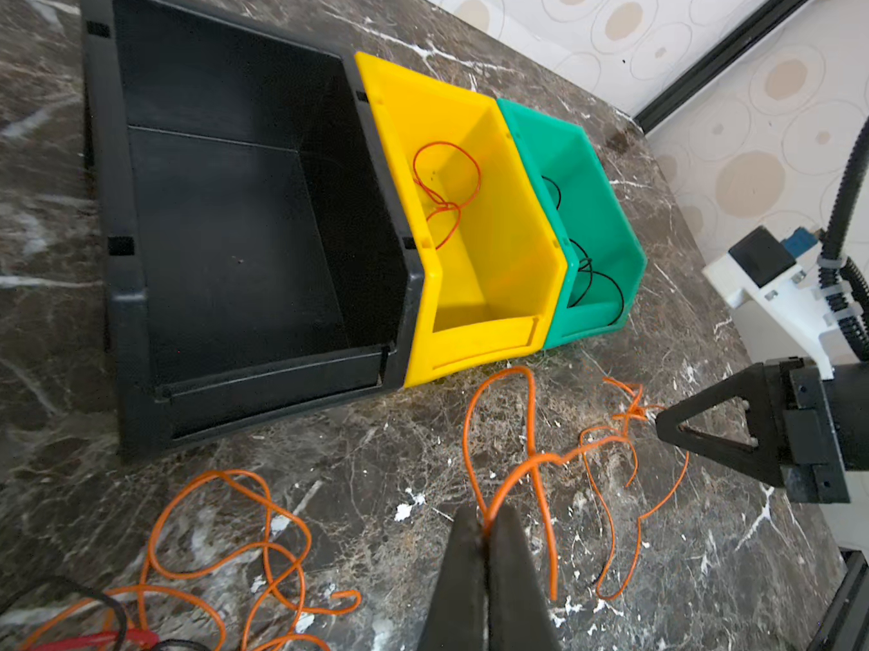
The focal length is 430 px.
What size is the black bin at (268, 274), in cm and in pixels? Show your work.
True size ≈ 17.9 cm
Opposite edges: (231, 15), (279, 416)
Size in pixels = √((279 − 231)² + (416 − 15)²) = 404 px
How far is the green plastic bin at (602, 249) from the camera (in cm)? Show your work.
True size ≈ 18.4 cm
Opposite edges: (561, 120), (600, 333)
Size in pixels = √((600 − 561)² + (333 − 120)²) = 217 px
Depth = focal length × true size ÷ size in pixels = 430 × 18.4 ÷ 217 = 36.5 cm
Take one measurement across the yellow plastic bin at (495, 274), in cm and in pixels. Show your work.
True size ≈ 18.3 cm
Opposite edges: (450, 85), (491, 361)
Size in pixels = √((491 − 450)² + (361 − 85)²) = 279 px
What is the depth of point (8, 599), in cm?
14.6
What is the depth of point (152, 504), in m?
0.178
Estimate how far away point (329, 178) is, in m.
0.264
